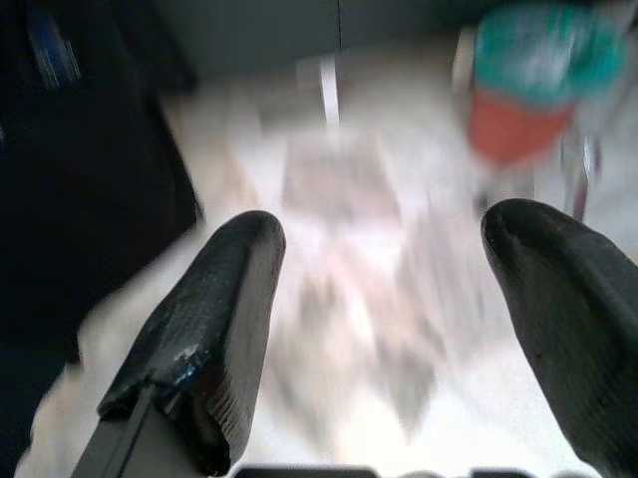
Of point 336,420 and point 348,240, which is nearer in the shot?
point 336,420

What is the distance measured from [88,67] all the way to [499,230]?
21.87 inches

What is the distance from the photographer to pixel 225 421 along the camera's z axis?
0.199ft

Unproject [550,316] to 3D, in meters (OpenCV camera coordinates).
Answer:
(0.042, 0.015, 0.073)

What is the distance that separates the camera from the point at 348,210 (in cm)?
95.4

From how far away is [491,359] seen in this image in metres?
0.743

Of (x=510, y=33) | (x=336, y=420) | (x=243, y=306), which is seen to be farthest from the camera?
(x=510, y=33)

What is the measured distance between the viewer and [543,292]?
0.245 feet

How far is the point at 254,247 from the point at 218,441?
0.033 metres

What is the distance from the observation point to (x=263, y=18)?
2.624 ft

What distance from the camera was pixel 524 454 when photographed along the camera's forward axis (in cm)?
65.4

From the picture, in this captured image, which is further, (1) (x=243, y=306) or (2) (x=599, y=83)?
(2) (x=599, y=83)

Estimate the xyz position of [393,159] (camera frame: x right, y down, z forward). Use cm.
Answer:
(18.6, -19.2, 102.6)

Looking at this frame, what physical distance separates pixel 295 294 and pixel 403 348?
0.245 metres

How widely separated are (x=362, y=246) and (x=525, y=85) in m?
0.459

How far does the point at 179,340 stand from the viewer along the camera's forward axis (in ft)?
0.186

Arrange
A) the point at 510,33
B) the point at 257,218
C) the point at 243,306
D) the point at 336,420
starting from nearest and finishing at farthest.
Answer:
the point at 243,306 < the point at 257,218 < the point at 336,420 < the point at 510,33

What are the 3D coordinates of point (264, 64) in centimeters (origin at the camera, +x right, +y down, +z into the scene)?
(-12.1, -37.4, 87.7)

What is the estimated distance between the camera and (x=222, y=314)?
6.0 cm

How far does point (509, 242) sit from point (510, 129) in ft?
2.925

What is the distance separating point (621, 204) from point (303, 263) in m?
0.718

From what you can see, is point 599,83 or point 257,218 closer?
point 257,218

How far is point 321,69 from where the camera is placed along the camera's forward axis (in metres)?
0.913
